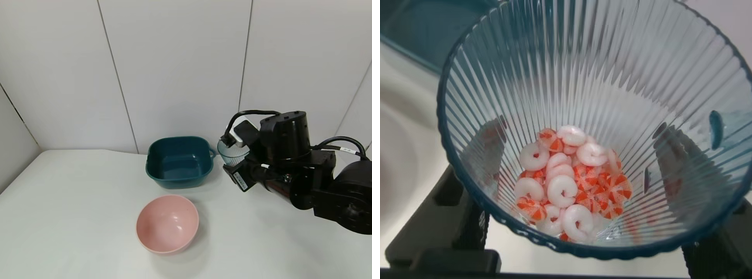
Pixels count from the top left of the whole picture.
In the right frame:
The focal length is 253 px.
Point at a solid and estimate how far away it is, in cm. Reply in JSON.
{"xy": [571, 190], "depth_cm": 12.9}
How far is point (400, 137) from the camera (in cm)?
26.0
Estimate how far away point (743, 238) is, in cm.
7.0
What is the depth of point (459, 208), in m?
0.076
